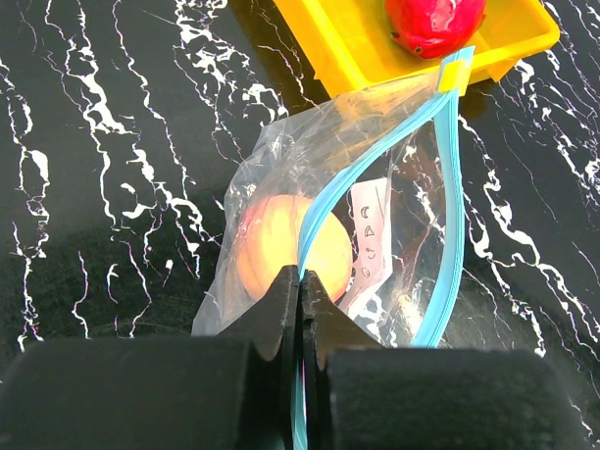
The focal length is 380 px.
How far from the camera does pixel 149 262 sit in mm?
276

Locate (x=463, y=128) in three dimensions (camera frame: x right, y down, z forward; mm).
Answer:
(166, -98, 385)

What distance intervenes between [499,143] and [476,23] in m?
0.118

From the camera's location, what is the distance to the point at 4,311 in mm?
246

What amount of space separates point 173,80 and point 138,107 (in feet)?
0.129

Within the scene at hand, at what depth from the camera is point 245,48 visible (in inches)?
14.24

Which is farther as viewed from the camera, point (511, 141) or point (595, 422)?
point (511, 141)

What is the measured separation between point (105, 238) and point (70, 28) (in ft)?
0.635

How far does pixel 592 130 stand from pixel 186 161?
0.443m

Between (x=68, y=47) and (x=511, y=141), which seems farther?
(x=511, y=141)

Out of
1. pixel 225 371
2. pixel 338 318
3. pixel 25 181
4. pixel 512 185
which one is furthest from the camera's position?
pixel 512 185

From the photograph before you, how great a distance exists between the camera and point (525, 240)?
13.88 inches

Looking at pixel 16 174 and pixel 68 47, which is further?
pixel 68 47

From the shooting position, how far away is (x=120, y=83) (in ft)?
1.052

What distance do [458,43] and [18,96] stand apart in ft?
1.226

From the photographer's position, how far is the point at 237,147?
1.060 ft

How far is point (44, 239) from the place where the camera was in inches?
10.48

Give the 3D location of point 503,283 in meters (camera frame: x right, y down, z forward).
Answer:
(0.180, 0.052, 0.332)

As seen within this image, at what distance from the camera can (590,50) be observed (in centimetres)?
47.8

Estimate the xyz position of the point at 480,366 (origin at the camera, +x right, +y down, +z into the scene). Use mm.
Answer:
(16, 13, 34)

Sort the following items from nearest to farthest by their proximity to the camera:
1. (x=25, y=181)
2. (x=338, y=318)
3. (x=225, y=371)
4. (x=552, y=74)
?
(x=225, y=371)
(x=338, y=318)
(x=25, y=181)
(x=552, y=74)

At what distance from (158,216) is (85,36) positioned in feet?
0.582

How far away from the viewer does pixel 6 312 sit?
246 millimetres
